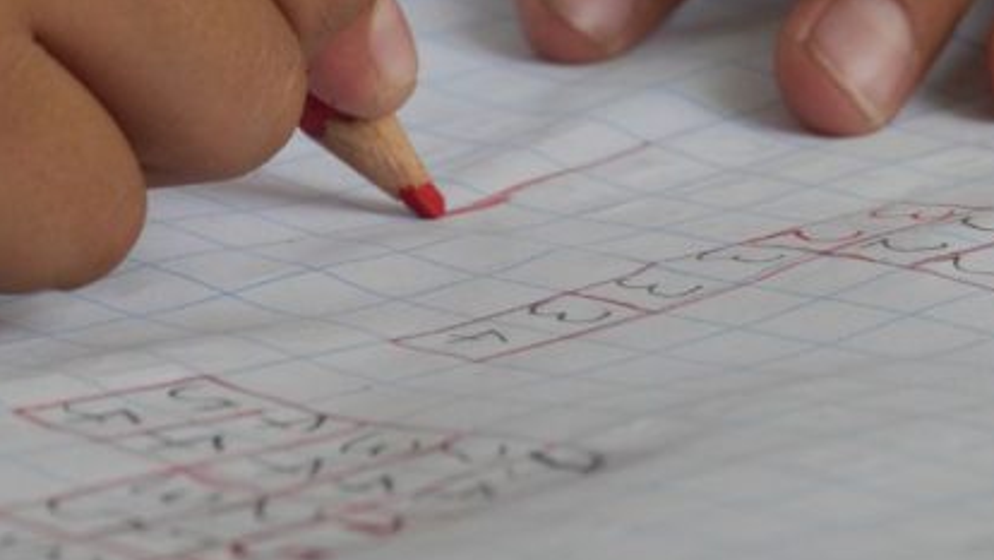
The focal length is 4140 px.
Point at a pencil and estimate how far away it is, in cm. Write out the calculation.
Pixel: (375, 155)
Edges: (306, 104), (445, 207)
Span in pixels = sqrt((445 - 306)^2 + (207 - 104)^2) = 173 px
Actual span ≈ 1.7 cm
Distance = focal length * actual span / span in pixels = 4140 * 1.7 / 173 = 40.7 cm
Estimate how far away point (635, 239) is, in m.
0.398
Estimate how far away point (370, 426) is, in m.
0.356
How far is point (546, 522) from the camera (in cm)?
33.2
